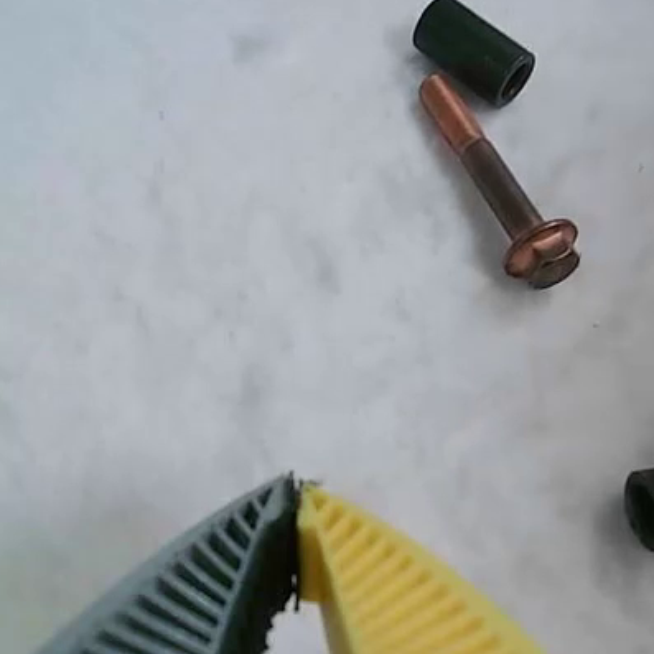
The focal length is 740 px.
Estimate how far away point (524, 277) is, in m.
0.212
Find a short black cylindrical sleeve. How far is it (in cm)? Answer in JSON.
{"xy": [473, 50], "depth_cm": 23.6}
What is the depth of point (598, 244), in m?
0.222
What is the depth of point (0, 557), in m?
0.191
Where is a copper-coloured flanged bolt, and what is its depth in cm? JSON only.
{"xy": [498, 182], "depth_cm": 21.6}
